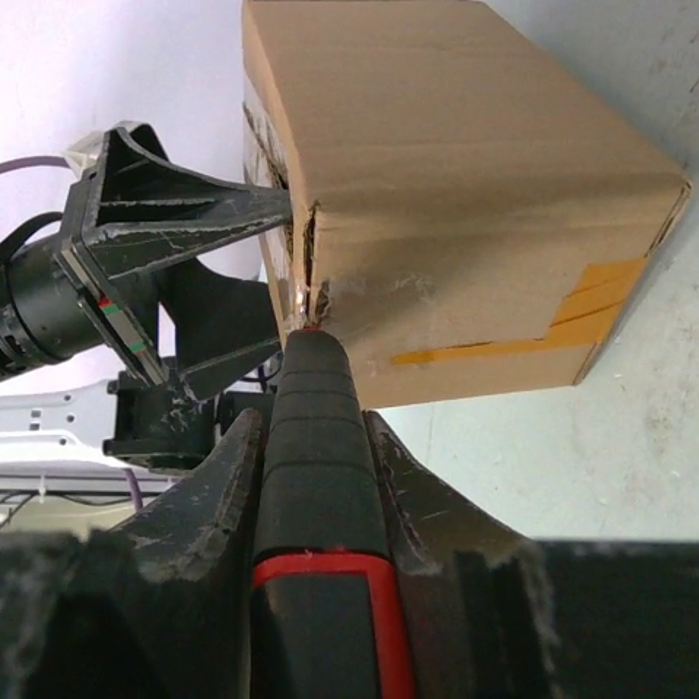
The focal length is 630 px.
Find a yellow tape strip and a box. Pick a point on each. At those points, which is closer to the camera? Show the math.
Yellow tape strip: at (587, 313), depth ~ 21.9 cm
Box: at (489, 202), depth ~ 17.7 cm
Depths: 17.7 < 21.9
Answer: box
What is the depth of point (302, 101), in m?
0.210
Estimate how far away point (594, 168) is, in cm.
18.5
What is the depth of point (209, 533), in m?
0.080
